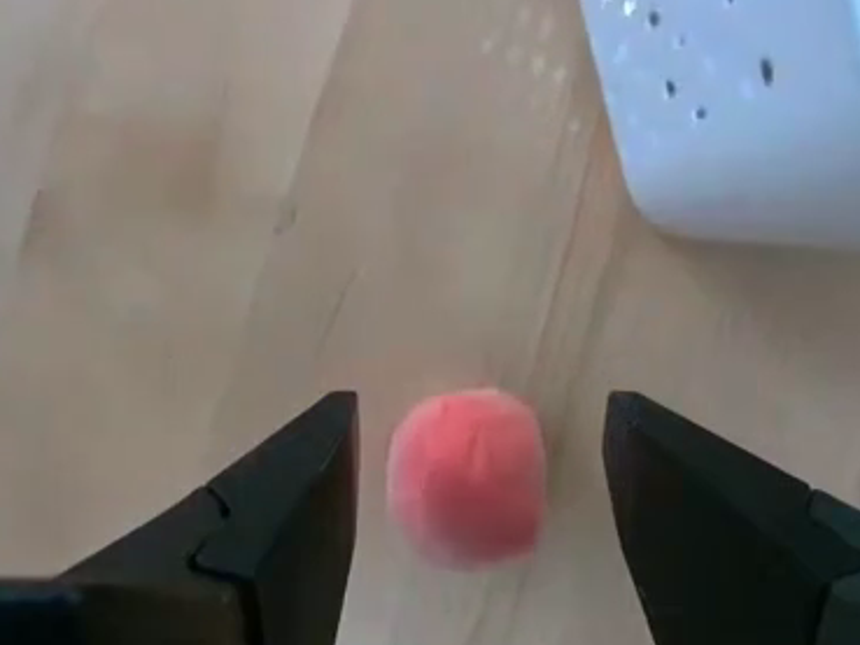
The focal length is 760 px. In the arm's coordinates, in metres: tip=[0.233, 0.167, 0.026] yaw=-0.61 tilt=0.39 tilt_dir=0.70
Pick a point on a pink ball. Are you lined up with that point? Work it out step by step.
Pink ball: at (469, 473)
Where the gripper would land: (466, 409)
Offset right in the image ~ 0.000 m
Offset up in the image ~ -0.011 m
Image right, in the arm's axes = (cos(yaw), sin(yaw)) = (cos(-0.61), sin(-0.61)) = (0.820, -0.573)
Image up, in the arm's axes = (-sin(yaw), cos(yaw)) = (0.573, 0.820)
Move = offset right * image right + offset up * image up = 0.000 * (0.820, -0.573) + (-0.011) * (0.573, 0.820) = (-0.006, -0.009) m
Target = tip + move = (0.233, 0.167) + (-0.006, -0.009) = (0.227, 0.158) m
Distance to move = sqrt((-0.006)**2 + (-0.009)**2) = 0.011 m
Lined up (within 0.02 m)? 0.011 < 0.02, so yes
